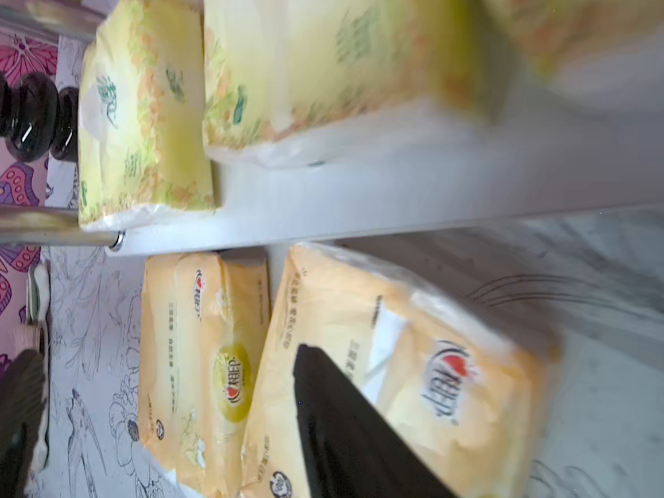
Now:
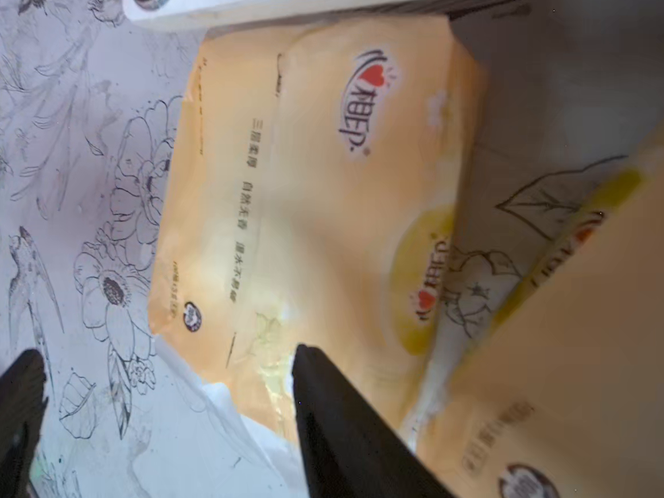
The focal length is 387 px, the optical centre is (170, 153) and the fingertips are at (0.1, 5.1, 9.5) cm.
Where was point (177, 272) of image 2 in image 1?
[150, 401]
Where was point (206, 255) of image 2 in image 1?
[160, 387]
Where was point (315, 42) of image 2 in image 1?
[182, 263]
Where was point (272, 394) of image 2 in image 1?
[193, 466]
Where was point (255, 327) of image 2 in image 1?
[181, 426]
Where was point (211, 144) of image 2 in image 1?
[155, 318]
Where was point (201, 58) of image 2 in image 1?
[146, 269]
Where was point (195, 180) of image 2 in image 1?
[151, 340]
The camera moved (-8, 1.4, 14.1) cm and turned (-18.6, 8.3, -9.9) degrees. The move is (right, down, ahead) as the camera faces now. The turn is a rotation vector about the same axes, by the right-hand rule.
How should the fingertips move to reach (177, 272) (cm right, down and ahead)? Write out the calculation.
In image 1: (150, 401)
Lens distortion: small
Corrected for the turn = (150, 401) rotated by (18.6, -8.3, 9.9) degrees = (71, 243)
Disparity in x = 71 - 177 = -106 px
Pixels from centre = 71 - 170 = -99 px
Depth = (focal length · move right - pixels from centre · move ahead) / disparity = (387 · (-8) - (-99) · 14.1) / (-106) = (-3096 - (-1395.9)) / (-106) = -1700.1 / (-106) = 16.0 cm
Right of the camera ≈ 0.3 cm
Down from the camera ≈ 4.6 cm
Offset = (right, down, depth) - fingertips = (0.3, 4.6, 16.0) - (0.1, 5.1, 9.5) = (0.2, -0.5, 6.5) cm
Between the fingers? no
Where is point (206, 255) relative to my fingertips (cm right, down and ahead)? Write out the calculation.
In image 1: (160, 387)
Lens distortion: small
Corrected for the turn = (160, 387) rotated by (18.6, -8.3, 9.9) degrees = (82, 233)
Disparity in x = 82 - 206 = -124 px
Pixels from centre = 82 - 170 = -88 px
Depth = (focal length · move right - pixels from centre · move ahead) / disparity = (387 · (-8) - (-88) · 14.1) / (-124) = (-3096 - (-1240.8)) / (-124) = -1855.2 / (-124) = 15.0 cm
Right of the camera ≈ 1.4 cm
Down from the camera ≈ 3.7 cm
Offset = (right, down, depth) - fingertips = (1.4, 3.7, 15.0) - (0.1, 5.1, 9.5) = (1.3, -1.4, 5.5) cm
Between the fingers? no
